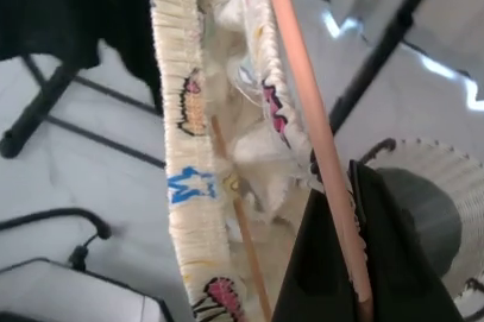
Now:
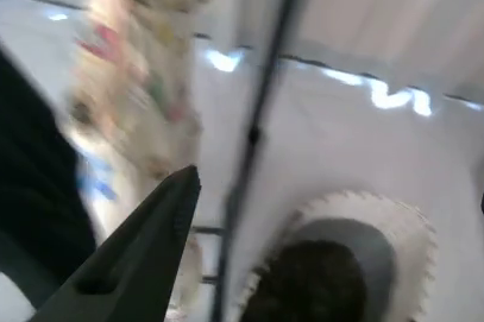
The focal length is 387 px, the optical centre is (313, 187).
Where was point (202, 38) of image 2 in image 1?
[323, 0]
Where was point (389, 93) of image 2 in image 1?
[479, 96]
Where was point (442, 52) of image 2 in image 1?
out of view
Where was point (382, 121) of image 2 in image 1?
[468, 121]
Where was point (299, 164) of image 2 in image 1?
[379, 135]
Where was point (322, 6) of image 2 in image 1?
out of view
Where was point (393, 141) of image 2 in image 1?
[473, 142]
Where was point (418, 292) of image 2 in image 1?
out of view
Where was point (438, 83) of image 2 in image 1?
out of view
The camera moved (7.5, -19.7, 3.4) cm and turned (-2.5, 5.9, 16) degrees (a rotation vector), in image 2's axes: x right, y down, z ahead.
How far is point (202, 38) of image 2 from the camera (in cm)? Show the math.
Match in image 1: (323, 0)
Lens distortion: small
Without the rotation = (323, 0) rotated by (2.5, -5.9, -16) degrees = (227, -13)
Disparity in y = -13 - 38 = -51 px
Pixels from centre = -13 - 187 = -200 px
Depth = (focal length × move down - pixels from centre × move ahead) / disparity = (387 × (-19.7) - (-200) × 3.4) / (-51) = (-7623.9 - (-680)) / (-51) = -6943.9 / (-51) = 136.2 cm
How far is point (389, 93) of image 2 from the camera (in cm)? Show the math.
Match in image 1: (479, 96)
Lens distortion: small
Without the rotation = (479, 96) rotated by (2.5, -5.9, -16) degrees = (403, 45)
Disparity in y = 45 - 93 = -48 px
Pixels from centre = 45 - 187 = -142 px
Depth = (focal length × move down - pixels from centre × move ahead) / disparity = (387 × (-19.7) - (-142) × 3.4) / (-48) = (-7623.9 - (-482.8)) / (-48) = -7141.1 / (-48) = 148.8 cm
